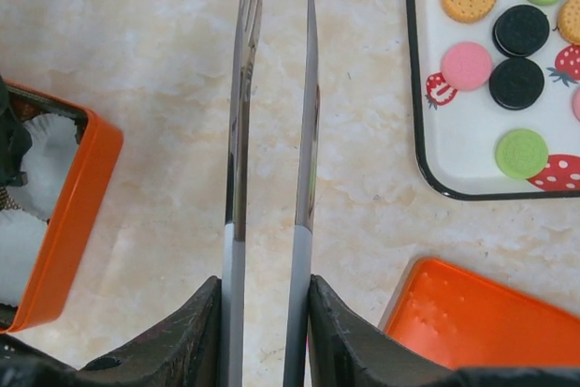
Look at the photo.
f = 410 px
Would the pink cookie at (466,66) appear on the right or left if this photo were shown unmirrored? Right.
To move the strawberry tray at (460,119) toward the frame edge it is already nearest, should the wrist yaw right or left? Left.
